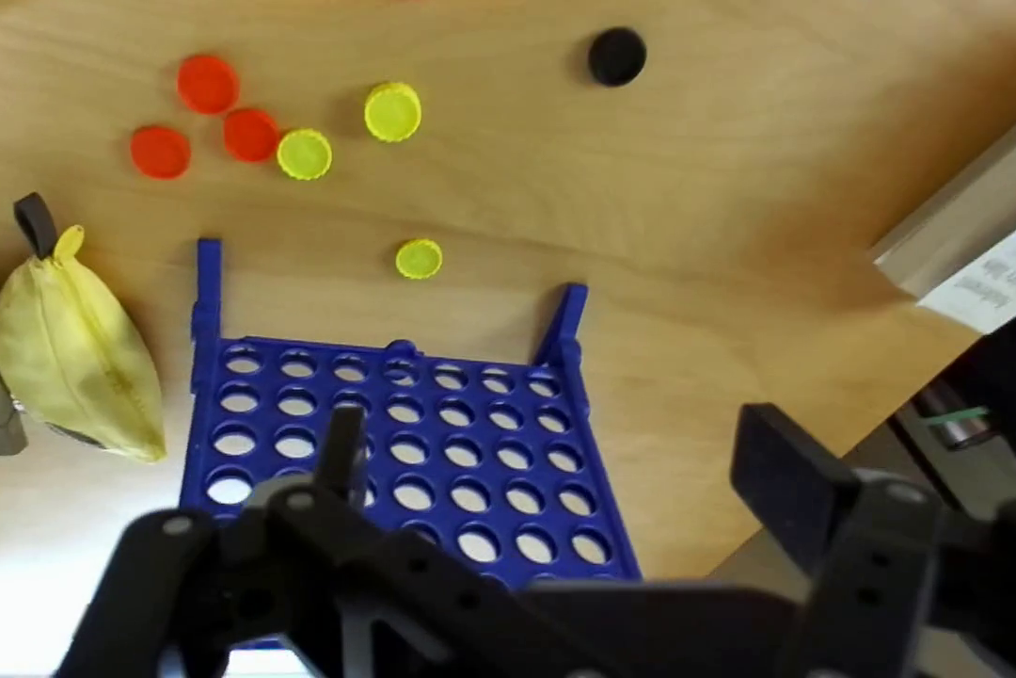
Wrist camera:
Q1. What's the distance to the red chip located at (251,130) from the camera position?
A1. 401 mm.

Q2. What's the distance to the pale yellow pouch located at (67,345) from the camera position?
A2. 451 mm.

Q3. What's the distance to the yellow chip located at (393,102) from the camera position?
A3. 393 mm.

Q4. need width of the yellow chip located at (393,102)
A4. 32 mm.

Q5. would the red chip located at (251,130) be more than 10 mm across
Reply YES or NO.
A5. YES.

